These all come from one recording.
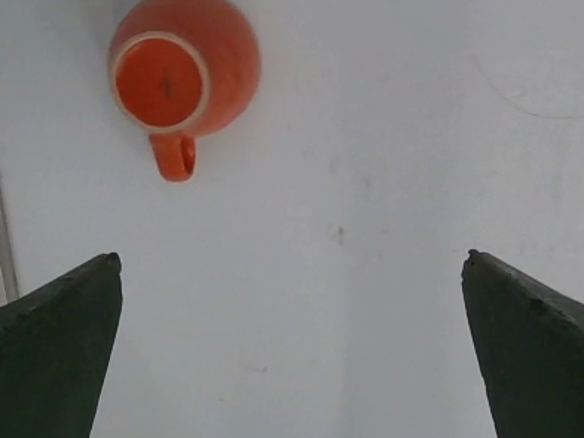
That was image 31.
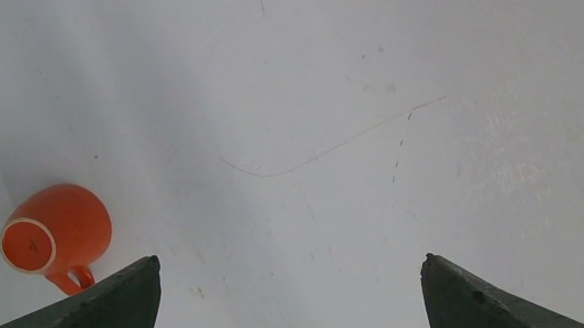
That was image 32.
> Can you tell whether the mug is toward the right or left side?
left
